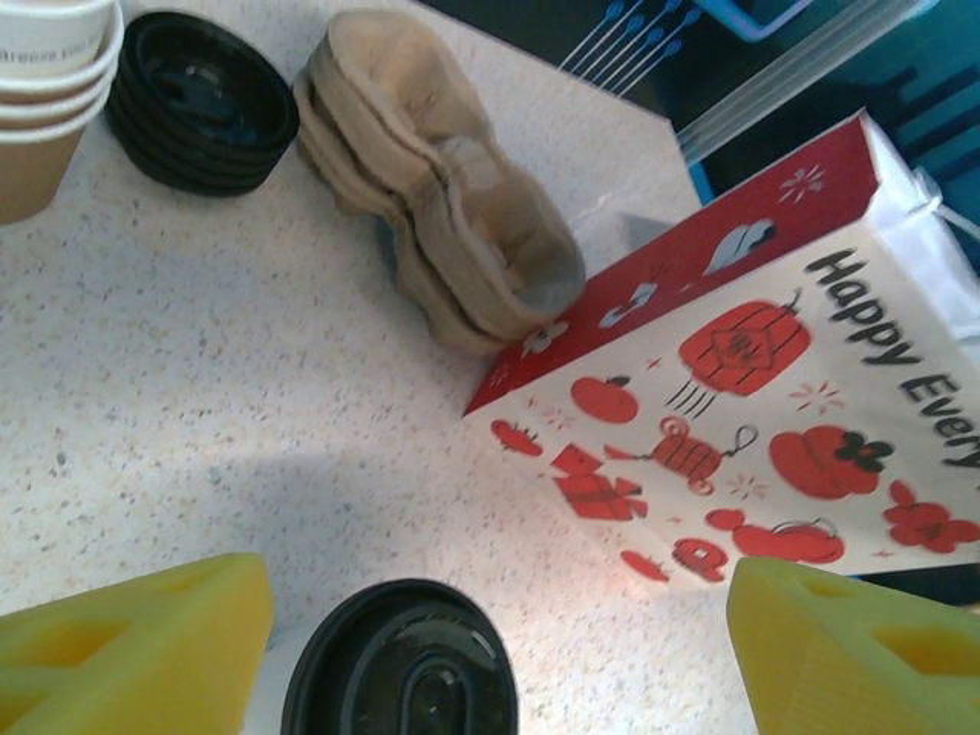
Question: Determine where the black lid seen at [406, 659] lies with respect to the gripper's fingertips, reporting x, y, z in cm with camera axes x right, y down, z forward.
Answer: (-2.9, 6.3, 10.4)

